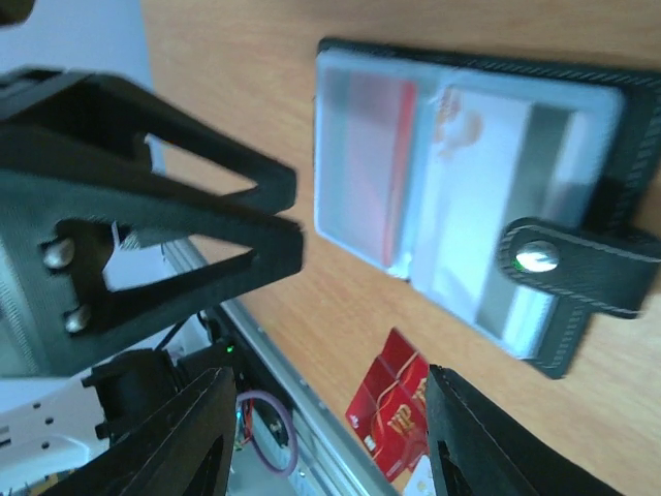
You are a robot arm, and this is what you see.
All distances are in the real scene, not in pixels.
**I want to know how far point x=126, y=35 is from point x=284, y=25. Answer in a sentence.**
Going straight from point x=126, y=35 to point x=284, y=25 covers 38.6 centimetres.

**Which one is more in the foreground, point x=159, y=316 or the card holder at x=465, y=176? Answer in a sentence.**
For point x=159, y=316 versus the card holder at x=465, y=176, closer to the camera is point x=159, y=316.

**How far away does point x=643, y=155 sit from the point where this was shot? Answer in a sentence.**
The photo places point x=643, y=155 at a depth of 10.7 centimetres.

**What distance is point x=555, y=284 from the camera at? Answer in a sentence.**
Point x=555, y=284 lies at roughly 11.7 centimetres from the camera.

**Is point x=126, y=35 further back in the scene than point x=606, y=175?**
yes

